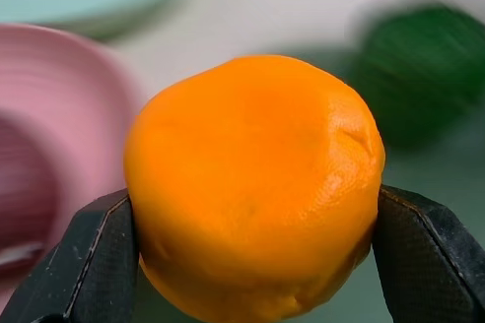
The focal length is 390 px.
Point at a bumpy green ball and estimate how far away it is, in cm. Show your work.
Location: (425, 66)
Edge pixels: (391, 12), (458, 120)
Apparent size = sqrt((458 - 391)**2 + (120 - 12)**2) = 127 px
Real size ~ 5.2 cm
Depth = focal length * real size / apparent size = 390 * 5.2 / 127 = 16.0 cm
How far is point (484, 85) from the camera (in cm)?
15.2
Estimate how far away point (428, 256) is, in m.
0.070
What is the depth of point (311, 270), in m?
0.076
